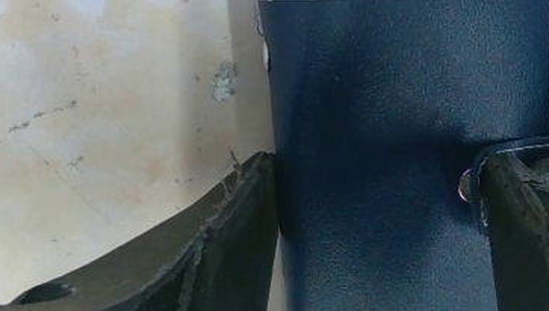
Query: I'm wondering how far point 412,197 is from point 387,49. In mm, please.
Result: ~35 millimetres
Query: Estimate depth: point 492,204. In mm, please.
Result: ~135 millimetres
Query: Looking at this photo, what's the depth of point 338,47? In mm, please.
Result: ~136 millimetres
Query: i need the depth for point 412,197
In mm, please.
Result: ~149 millimetres
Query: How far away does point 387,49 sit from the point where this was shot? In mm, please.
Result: ~138 millimetres
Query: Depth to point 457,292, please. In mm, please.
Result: ~158 millimetres
